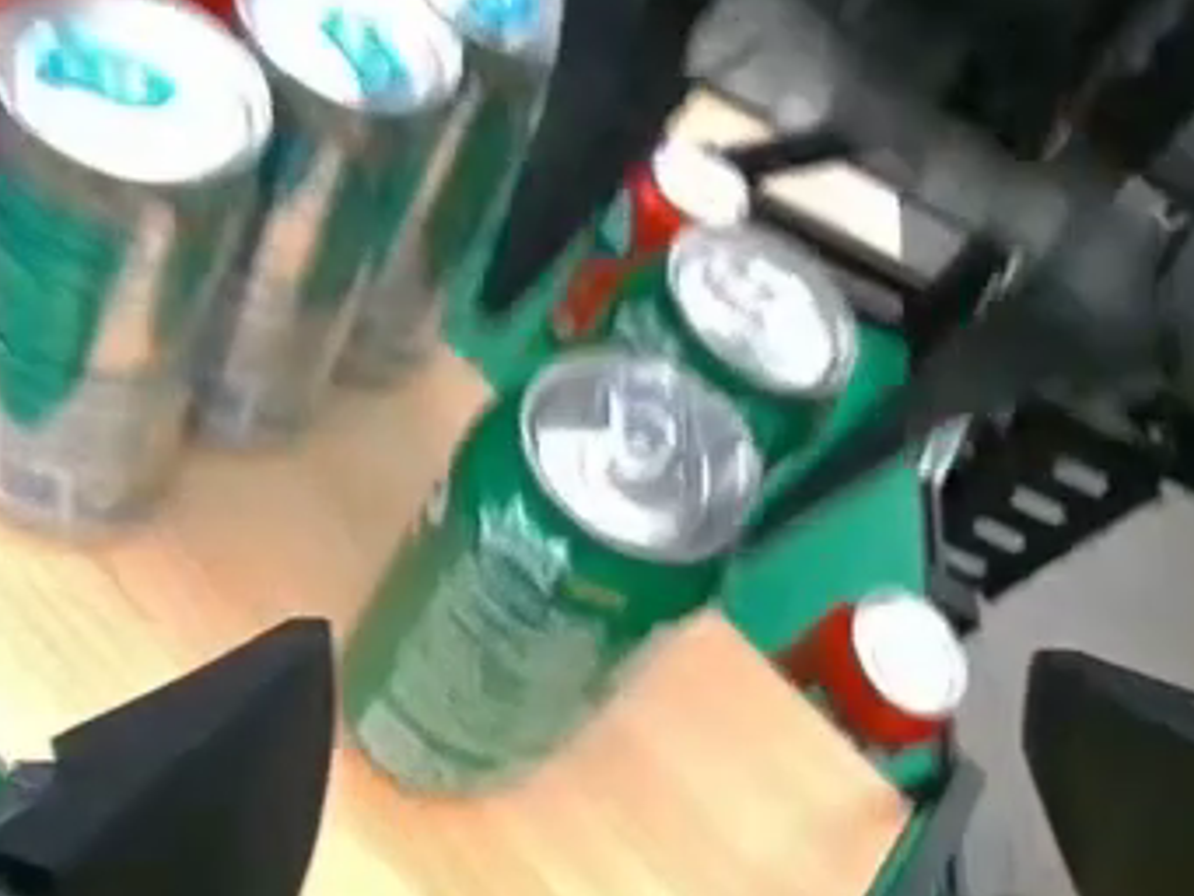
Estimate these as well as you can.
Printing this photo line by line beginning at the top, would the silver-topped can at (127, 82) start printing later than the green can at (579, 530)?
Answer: No
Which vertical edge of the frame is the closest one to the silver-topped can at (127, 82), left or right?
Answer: Left
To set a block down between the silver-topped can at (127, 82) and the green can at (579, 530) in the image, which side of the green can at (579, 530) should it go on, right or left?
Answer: Left
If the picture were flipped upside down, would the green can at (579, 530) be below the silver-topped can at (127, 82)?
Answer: No
